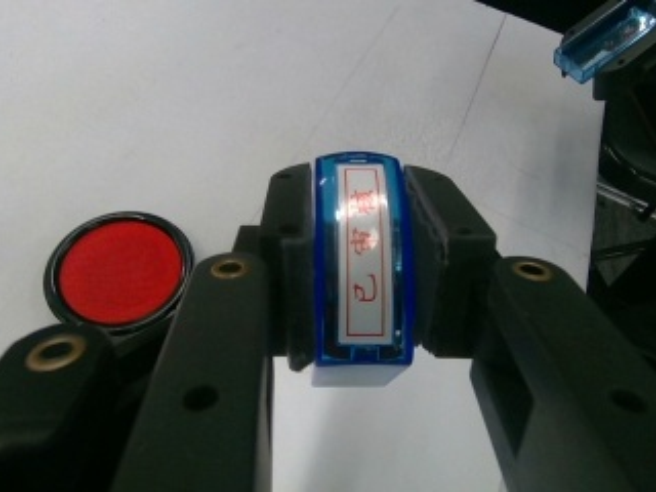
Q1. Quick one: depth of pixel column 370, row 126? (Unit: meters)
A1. 0.314 meters.

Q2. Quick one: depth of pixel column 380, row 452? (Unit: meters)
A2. 0.203 meters.

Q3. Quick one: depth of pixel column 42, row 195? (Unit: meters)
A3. 0.241 meters.

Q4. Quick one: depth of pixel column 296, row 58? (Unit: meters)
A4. 0.338 meters.

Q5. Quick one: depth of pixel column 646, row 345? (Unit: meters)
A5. 0.071 meters.

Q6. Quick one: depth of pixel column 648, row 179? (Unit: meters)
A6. 0.719 meters.

